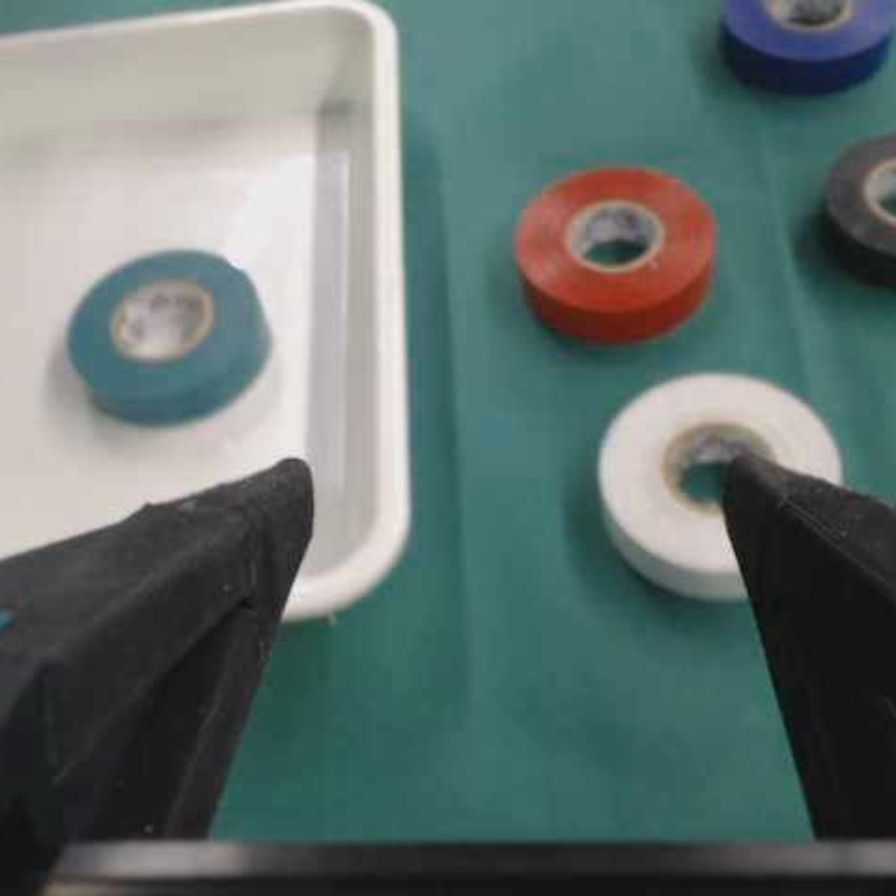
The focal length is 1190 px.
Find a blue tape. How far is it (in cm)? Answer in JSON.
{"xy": [779, 56], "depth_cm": 48.9}
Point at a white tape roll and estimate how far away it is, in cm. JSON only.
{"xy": [708, 419], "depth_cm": 38.8}
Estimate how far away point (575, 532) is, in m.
0.391
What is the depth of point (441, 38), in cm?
54.4
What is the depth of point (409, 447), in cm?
41.7
